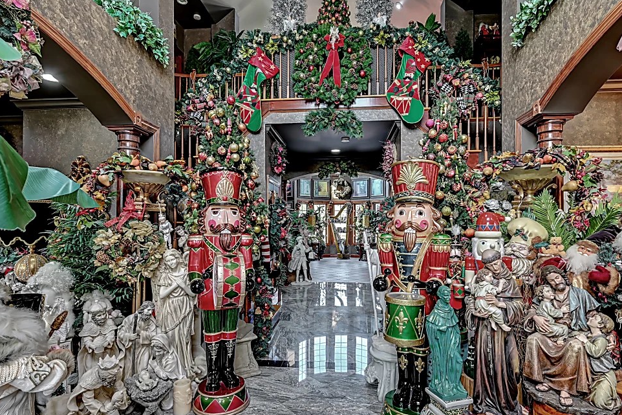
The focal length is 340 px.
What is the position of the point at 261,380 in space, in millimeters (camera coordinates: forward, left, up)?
(3340, 504, -1776)

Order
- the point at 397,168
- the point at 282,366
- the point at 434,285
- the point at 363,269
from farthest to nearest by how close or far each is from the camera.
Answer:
1. the point at 363,269
2. the point at 282,366
3. the point at 397,168
4. the point at 434,285

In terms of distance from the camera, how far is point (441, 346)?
2179 mm

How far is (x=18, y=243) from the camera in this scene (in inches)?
161

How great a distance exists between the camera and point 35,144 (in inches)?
212

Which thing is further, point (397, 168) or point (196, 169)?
point (196, 169)

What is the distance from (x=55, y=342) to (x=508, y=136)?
5.60m

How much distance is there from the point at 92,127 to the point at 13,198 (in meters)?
5.42

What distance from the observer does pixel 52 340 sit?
2.62m

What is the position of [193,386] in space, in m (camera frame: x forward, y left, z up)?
(2.92, 1.05, -1.60)

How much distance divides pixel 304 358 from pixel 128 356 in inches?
73.6

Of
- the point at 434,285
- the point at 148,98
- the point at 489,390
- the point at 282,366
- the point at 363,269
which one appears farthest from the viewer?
the point at 363,269

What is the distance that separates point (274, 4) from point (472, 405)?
7468 millimetres

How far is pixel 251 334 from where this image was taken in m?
3.66

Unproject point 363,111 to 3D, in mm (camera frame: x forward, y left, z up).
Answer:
(5437, -831, 1489)

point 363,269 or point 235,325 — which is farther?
point 363,269

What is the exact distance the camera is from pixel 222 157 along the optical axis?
155 inches

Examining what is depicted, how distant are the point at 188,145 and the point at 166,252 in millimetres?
3231

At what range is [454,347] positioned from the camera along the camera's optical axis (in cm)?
215

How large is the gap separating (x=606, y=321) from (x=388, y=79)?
15.2 feet

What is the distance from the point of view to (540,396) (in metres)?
1.80

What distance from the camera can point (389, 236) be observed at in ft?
9.48

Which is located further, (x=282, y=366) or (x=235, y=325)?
(x=282, y=366)
